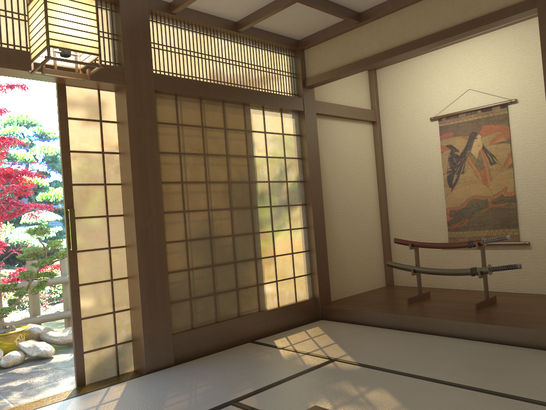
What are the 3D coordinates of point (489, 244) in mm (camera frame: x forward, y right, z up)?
(5081, 2329, -421)

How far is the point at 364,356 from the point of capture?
3.61 m

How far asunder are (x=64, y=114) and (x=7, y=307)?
237cm

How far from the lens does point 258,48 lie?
4.80 meters

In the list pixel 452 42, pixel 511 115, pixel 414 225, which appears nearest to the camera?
pixel 511 115

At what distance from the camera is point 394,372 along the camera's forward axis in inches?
126

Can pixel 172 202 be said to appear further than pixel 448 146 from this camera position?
No

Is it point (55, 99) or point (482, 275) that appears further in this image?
point (55, 99)

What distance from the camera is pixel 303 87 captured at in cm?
508

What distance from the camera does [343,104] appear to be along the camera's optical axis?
5.67 metres

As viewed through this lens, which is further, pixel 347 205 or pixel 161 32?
pixel 347 205

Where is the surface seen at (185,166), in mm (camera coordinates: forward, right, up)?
(4101, -761, 335)

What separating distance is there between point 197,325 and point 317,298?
149 centimetres

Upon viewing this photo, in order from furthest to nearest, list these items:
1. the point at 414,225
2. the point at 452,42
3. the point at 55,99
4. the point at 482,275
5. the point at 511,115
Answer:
the point at 55,99 → the point at 414,225 → the point at 452,42 → the point at 511,115 → the point at 482,275

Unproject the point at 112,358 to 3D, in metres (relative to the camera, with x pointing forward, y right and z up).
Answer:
(3.65, -1.24, -1.18)

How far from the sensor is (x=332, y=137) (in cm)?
548

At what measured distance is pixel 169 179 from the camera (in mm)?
3982

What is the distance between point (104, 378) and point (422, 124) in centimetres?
433

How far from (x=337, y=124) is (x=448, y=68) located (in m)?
1.39

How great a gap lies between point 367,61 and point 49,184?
23.5 ft

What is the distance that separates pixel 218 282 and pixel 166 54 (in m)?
2.04

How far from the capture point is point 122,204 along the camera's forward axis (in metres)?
3.79

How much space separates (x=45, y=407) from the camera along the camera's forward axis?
3.07 metres
